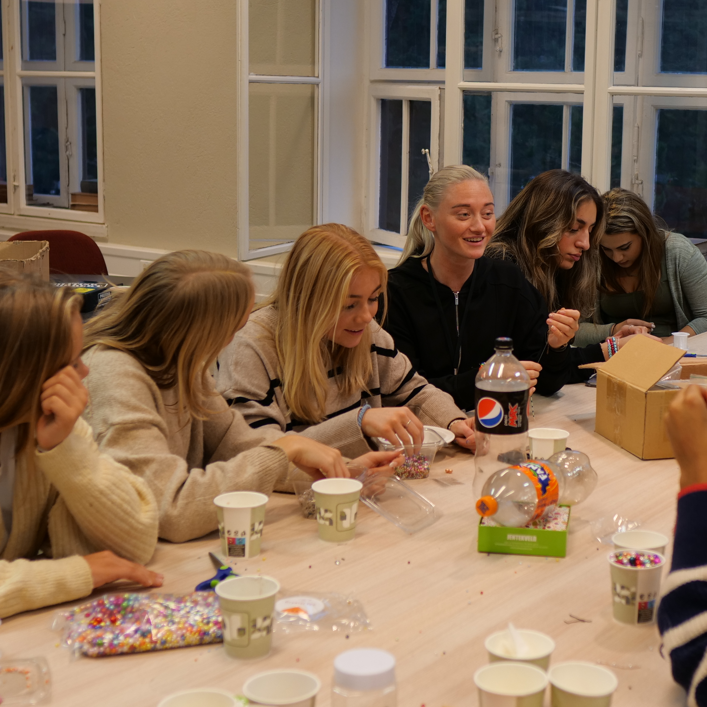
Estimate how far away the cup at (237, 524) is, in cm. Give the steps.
Edge pixels: (240, 491), (240, 557)
True span ≈ 9.8 cm
Span in the image = 557 - 491 = 66 px
Focal length ≈ 1290 px
Distance from the camera = focal length × true span / span in the image = 1290 × 9.8 / 66 = 191.5 cm
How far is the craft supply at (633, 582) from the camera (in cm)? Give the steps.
Edge pixels: (636, 550), (636, 623)
True span ≈ 10.1 cm
Span in the image = 623 - 550 = 73 px
Distance from the camera = focal length × true span / span in the image = 1290 × 10.1 / 73 = 178.5 cm
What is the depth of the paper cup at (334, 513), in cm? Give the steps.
Edge pixels: (337, 477), (337, 541)
True span ≈ 10.3 cm
Span in the image = 541 - 477 = 64 px
Distance from the camera = focal length × true span / span in the image = 1290 × 10.3 / 64 = 207.6 cm
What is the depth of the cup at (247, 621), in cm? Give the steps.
Edge pixels: (247, 575), (247, 658)
True span ≈ 10.4 cm
Span in the image = 658 - 575 = 83 px
Distance from the camera = focal length × true span / span in the image = 1290 × 10.4 / 83 = 161.6 cm
